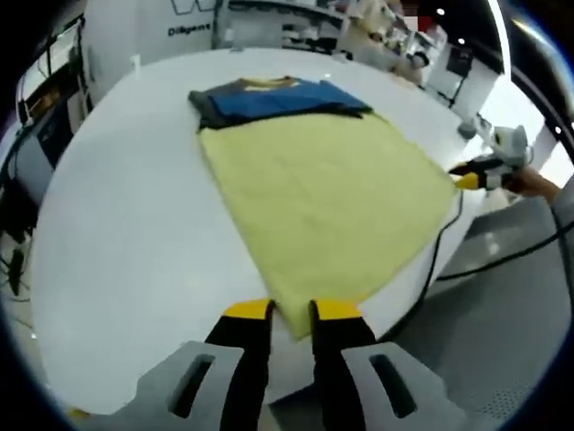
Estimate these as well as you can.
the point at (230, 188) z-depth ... 17.7 centimeters
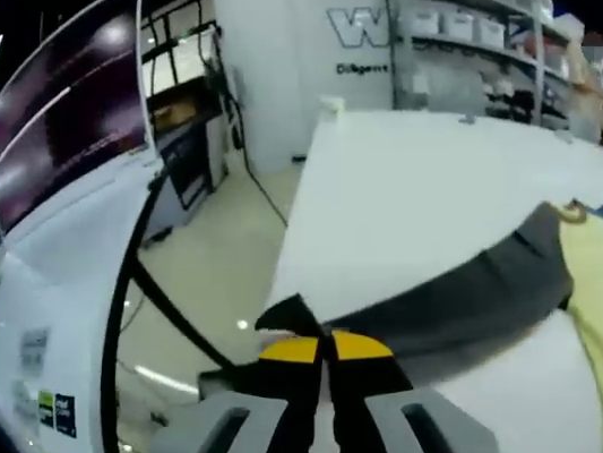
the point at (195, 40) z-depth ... 224.9 centimeters
